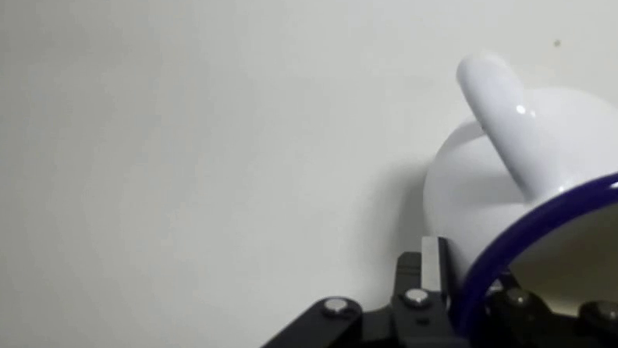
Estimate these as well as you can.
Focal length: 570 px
Input: please estimate depth for point 106,290
1: 255mm
2: 361mm
3: 513mm
Output: 1
Input: How far does the camera sit from point 40,165?
1: 864mm
2: 559mm
3: 234mm
4: 362mm
Output: 3
Input: i need the depth for point 59,213
1: 479mm
2: 242mm
Output: 2
Input: What depth would a depth sensor at the camera report for point 211,139?
1: 21mm
2: 103mm
3: 47mm
4: 225mm
Output: 4
Input: the depth at point 495,40?
1: 203mm
2: 429mm
Output: 1
Input: Please report the distance between the lens and point 151,20.
1: 339mm
2: 210mm
Output: 2
Input: What is the distance between point 59,213 and point 495,40, measured point to point?
1: 184mm
2: 79mm
3: 121mm
Output: 1
